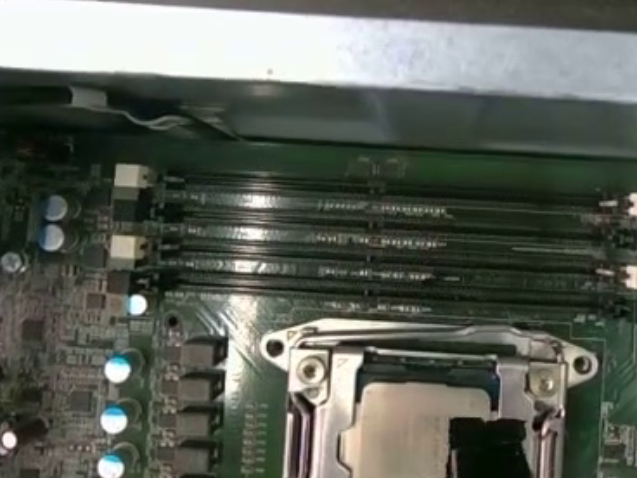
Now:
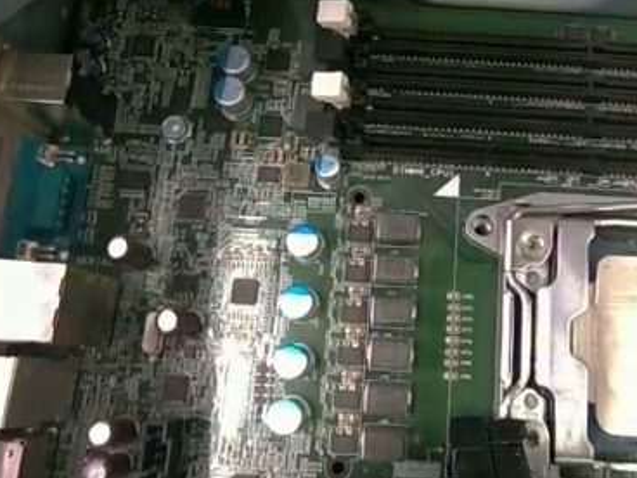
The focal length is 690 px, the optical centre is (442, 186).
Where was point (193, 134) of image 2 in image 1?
[30, 266]
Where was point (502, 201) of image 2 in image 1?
[293, 325]
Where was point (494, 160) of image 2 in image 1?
[287, 288]
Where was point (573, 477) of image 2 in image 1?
out of view
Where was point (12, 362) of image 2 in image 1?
out of view
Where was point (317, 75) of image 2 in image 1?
[116, 238]
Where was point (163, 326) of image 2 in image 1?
[7, 443]
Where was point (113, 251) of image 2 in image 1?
out of view
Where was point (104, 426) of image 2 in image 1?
out of view
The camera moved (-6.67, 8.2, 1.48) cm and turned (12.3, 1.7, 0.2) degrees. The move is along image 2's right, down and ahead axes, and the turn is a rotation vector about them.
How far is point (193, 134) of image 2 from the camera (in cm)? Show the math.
Match in image 1: (30, 266)
Lens distortion: small
Without the rotation = (30, 266) rotated by (-12.3, -1.7, -0.2) degrees = (-20, 427)
Disparity in y = 427 - 134 = 293 px
Pixels from centre = 427 - 186 = 241 px
Depth = (focal length * move down - pixels from centre * move ahead) / disparity = (690 * 8.2 - 241 * 1.48) / 293 = (5658 - 356.68) / 293 = 5301.32 / 293 = 18.1 cm
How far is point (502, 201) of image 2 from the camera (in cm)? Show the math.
Match in image 1: (293, 325)
Lens distortion: small
Without the rotation = (293, 325) rotated by (-12.3, -1.7, -0.2) degrees = (261, 491)
Disparity in y = 491 - 201 = 290 px
Pixels from centre = 491 - 186 = 305 px
Depth = (focal length * move down - pixels from centre * move ahead) / disparity = (690 * 8.2 - 305 * 1.48) / 290 = (5658 - 451.4) / 290 = 5206.6 / 290 = 18.0 cm
